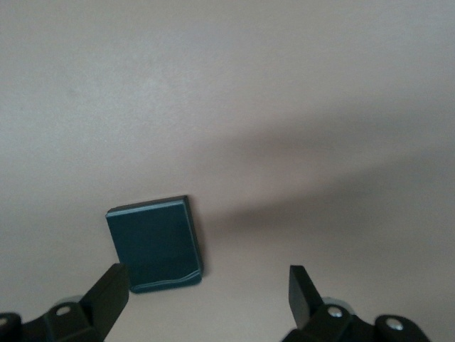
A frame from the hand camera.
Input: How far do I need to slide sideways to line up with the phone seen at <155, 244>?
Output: left by 0.054 m
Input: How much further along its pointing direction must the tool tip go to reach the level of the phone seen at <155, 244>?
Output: ~0.080 m
